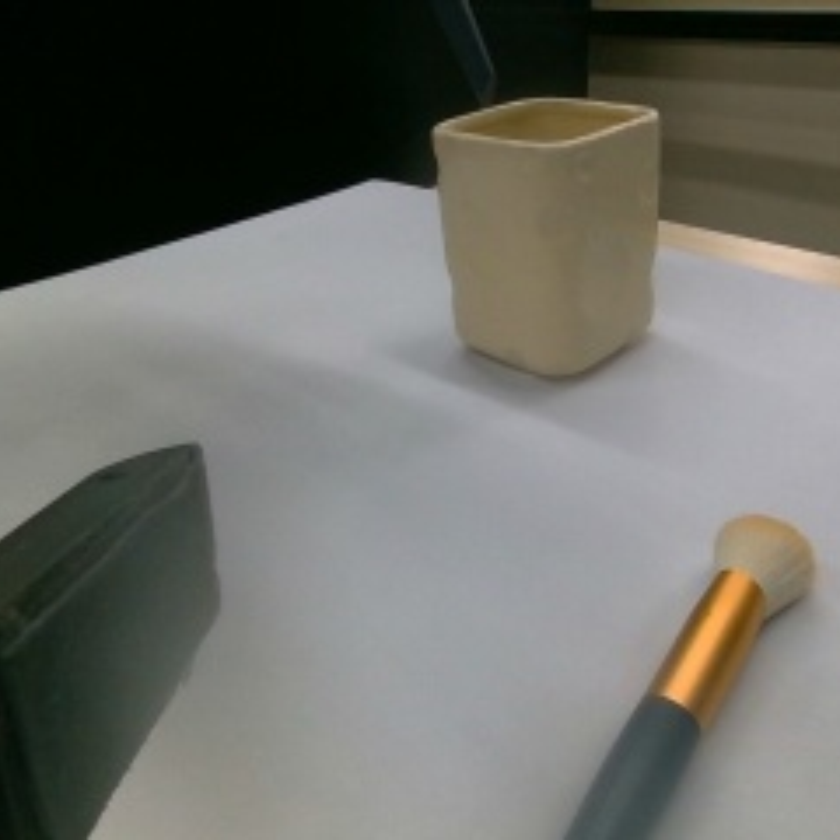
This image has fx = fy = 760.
Query: Planning a pinch grasp: is the cream cup narrower than the 180 mm finger gap?
Result: yep
Query: Let me know the depth of the cream cup.
Result: Depth: 309 mm.
Query: How long is the cream cup from one end to the other?
Result: 137 mm or so.
